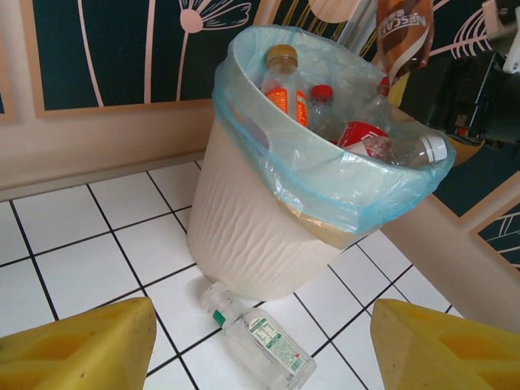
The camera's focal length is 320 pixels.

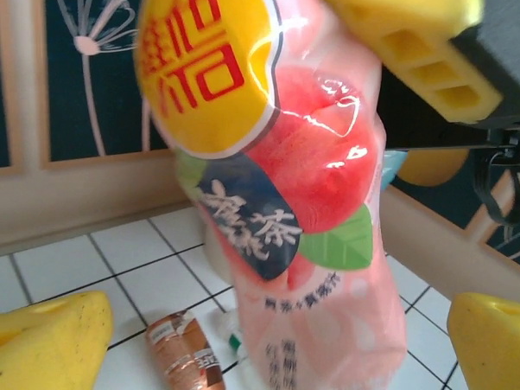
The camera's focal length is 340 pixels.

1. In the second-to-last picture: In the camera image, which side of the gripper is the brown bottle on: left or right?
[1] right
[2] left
[1]
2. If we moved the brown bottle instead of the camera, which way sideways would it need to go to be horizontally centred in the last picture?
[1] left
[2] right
[2]
